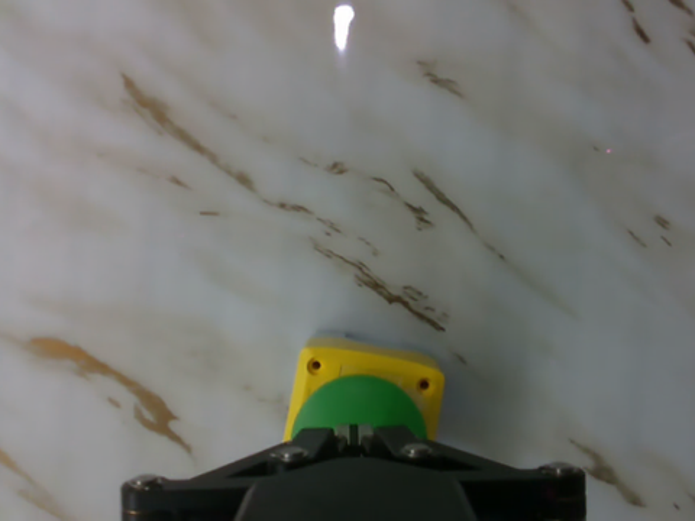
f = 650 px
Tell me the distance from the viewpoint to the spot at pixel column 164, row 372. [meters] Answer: 0.363 meters
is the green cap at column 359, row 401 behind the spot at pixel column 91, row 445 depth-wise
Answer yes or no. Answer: no
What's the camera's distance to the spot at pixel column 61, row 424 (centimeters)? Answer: 36.6 centimeters
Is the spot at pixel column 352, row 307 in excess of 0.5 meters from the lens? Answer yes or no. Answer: no
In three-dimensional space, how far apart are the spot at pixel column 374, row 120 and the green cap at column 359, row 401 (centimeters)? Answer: 17.2 centimeters
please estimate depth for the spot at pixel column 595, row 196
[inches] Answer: 13.9 inches
